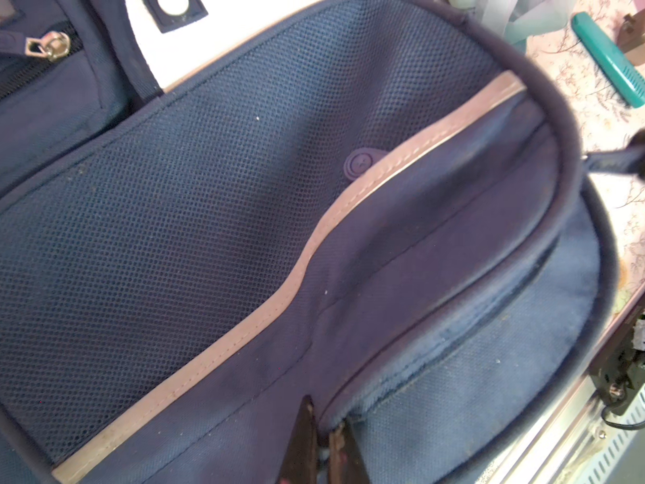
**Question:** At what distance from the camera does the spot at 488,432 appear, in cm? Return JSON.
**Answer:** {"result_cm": 8.5}

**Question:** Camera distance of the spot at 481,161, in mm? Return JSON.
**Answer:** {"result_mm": 75}

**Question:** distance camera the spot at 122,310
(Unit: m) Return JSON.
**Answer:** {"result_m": 0.118}

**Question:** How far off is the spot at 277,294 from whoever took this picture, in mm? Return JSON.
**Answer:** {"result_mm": 125}

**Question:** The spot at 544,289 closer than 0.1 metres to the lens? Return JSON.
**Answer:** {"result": true}

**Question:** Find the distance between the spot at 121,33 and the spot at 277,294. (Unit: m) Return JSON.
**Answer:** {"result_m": 0.132}

